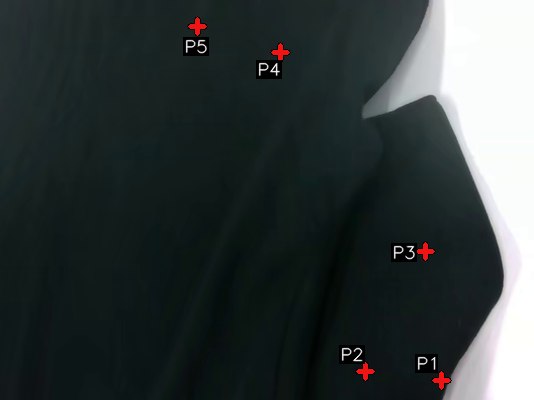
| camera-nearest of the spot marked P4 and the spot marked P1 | the spot marked P1 |
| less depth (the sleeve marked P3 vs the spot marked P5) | the sleeve marked P3 |
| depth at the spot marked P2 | 21.7cm |
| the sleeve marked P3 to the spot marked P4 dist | 14.3cm |
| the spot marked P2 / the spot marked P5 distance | 23.4cm |
